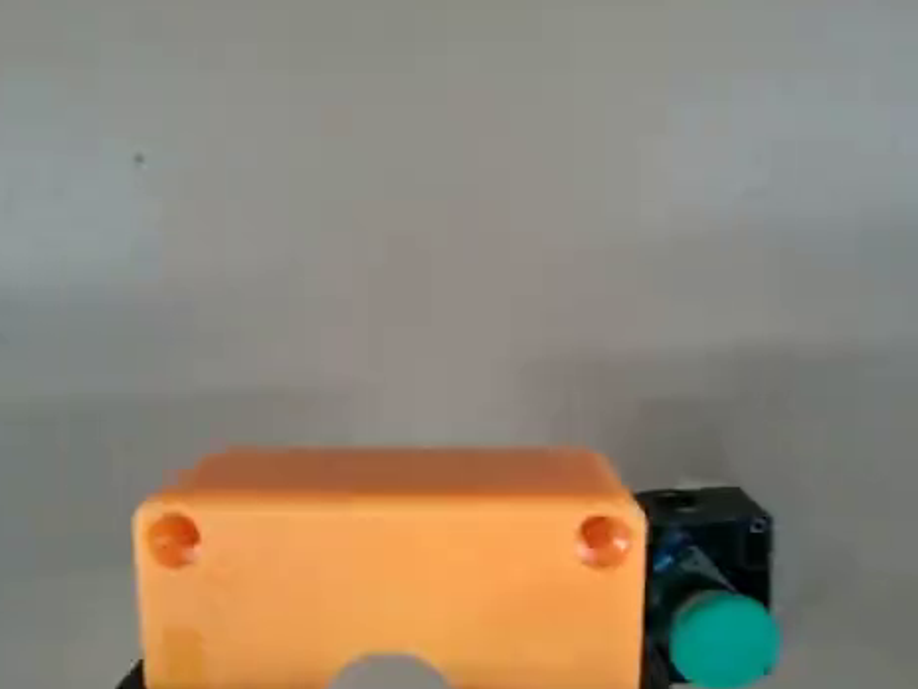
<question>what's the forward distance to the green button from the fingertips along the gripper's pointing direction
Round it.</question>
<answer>4 inches.</answer>
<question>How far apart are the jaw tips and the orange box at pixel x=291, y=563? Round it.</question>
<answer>2 inches.</answer>
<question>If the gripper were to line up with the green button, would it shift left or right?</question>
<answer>Right.</answer>
